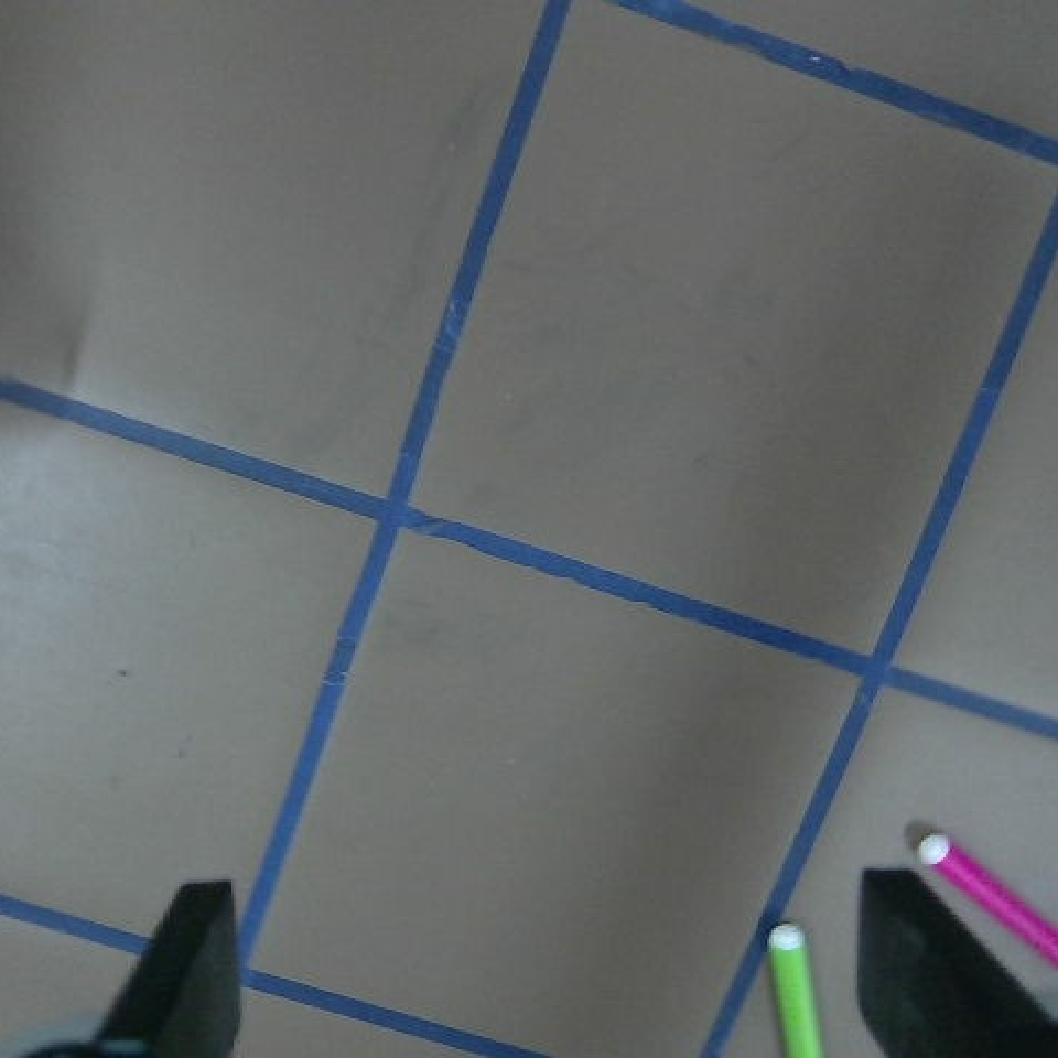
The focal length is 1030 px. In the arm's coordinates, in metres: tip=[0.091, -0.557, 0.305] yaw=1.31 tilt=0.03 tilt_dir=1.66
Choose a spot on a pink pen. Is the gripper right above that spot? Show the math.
Pink pen: pixel (937, 854)
Where the gripper would land: (475, 587)
Gap right in the picture: about 0.214 m
Gap up in the picture: about -0.132 m
Picture right, in the arm's axes = (cos(yaw), sin(yaw)) = (cos(1.31), sin(1.31)) = (0.258, 0.966)
Picture up, in the arm's axes = (-sin(yaw), cos(yaw)) = (-0.966, 0.258)
Move = gap right * picture right + gap up * picture up = 0.214 * (0.258, 0.966) + (-0.132) * (-0.966, 0.258) = (0.183, 0.173) m
Goal = tip + move = (0.091, -0.557) + (0.183, 0.173) = (0.274, -0.384) m
Distance to move = sqrt(0.183^2 + 0.173^2) = 0.252 m
Lined up (within 0.02 m)? 0.252 >= 0.02, so no
